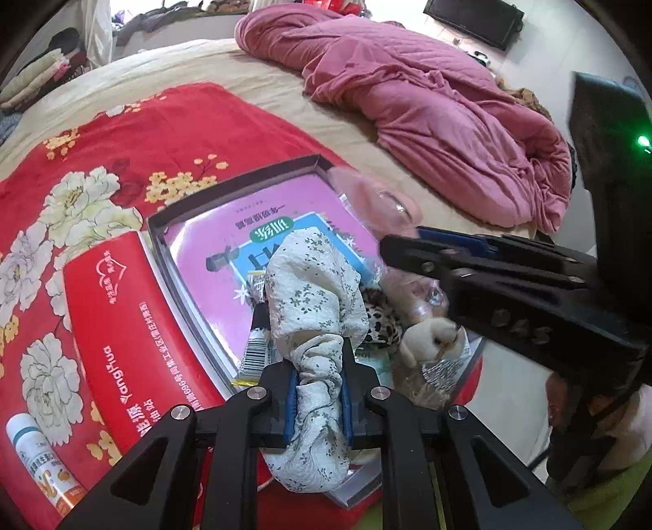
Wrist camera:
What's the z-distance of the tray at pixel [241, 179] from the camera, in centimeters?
25.4 centimeters.

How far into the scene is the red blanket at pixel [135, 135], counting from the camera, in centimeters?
29.0 centimeters.

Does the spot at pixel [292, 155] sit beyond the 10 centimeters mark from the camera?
Yes.

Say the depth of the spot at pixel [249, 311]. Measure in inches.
8.2 inches.

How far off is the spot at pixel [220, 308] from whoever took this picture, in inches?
8.0 inches.

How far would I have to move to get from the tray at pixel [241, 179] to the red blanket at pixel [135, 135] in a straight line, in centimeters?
27.4 centimeters.

